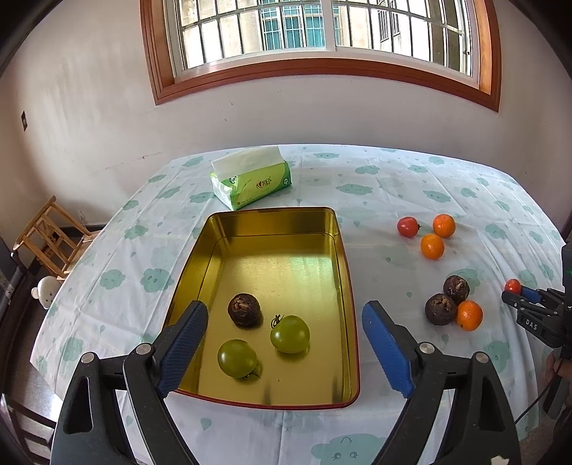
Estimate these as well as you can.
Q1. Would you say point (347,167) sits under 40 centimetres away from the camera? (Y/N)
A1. N

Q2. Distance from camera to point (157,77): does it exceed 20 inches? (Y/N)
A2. Y

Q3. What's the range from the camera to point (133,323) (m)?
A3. Roughly 0.230 metres.

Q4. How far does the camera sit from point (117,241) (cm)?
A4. Somewhere near 36.4 centimetres.

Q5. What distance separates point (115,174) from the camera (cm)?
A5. About 101.5 centimetres.

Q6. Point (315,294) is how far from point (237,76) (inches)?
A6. Looks like 32.4 inches.

